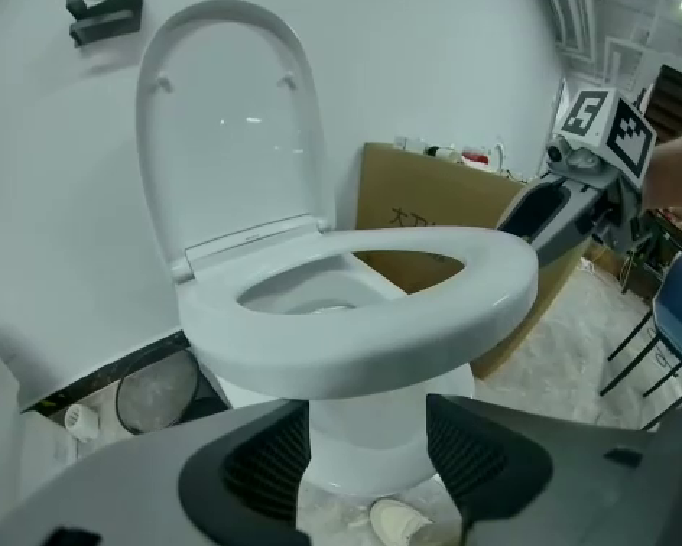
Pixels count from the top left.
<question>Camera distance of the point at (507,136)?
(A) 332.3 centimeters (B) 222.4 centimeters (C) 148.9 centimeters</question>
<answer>C</answer>
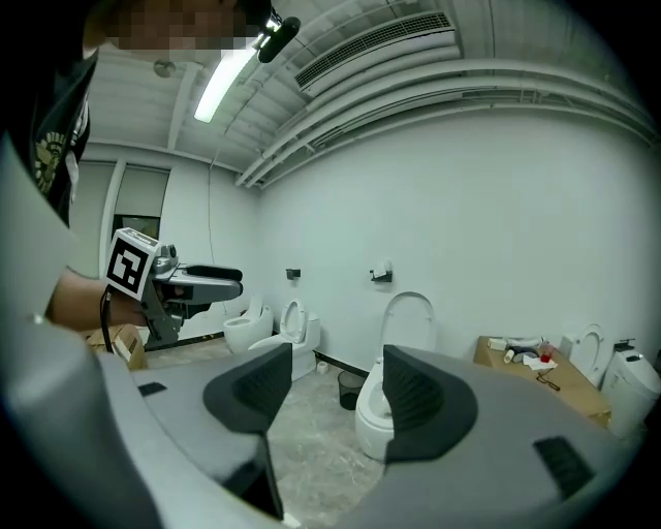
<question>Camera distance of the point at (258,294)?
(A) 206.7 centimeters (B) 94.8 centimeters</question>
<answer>A</answer>
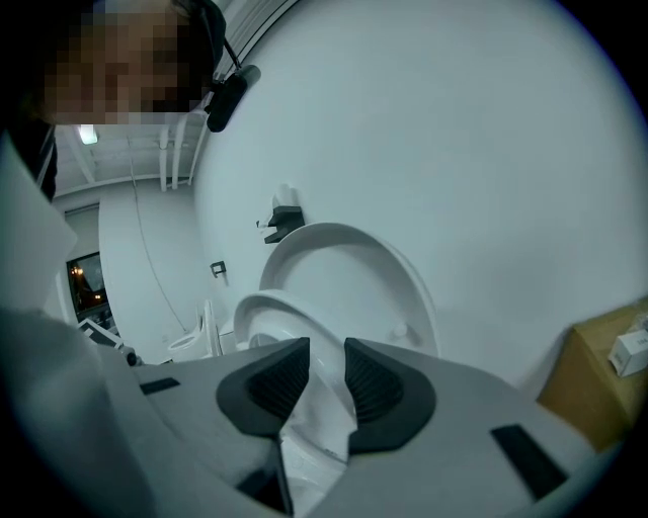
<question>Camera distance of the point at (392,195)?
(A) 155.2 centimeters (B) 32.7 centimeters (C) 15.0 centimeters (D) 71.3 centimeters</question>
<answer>B</answer>
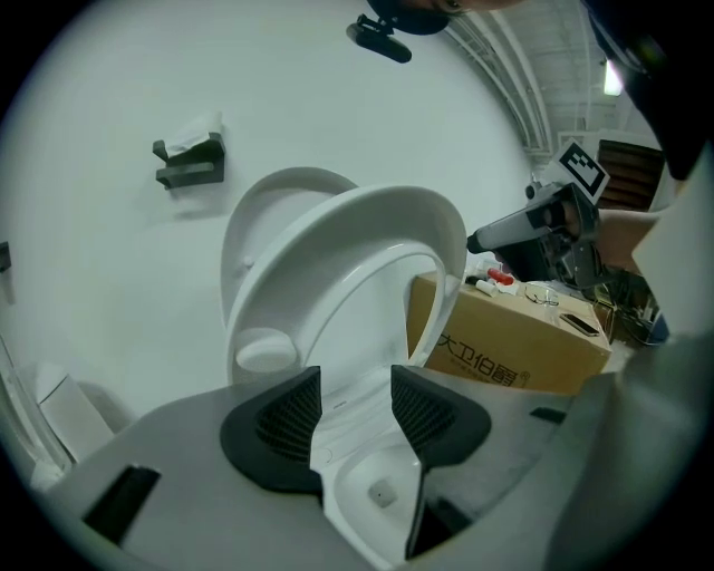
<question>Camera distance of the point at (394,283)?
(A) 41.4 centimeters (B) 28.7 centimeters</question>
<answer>A</answer>
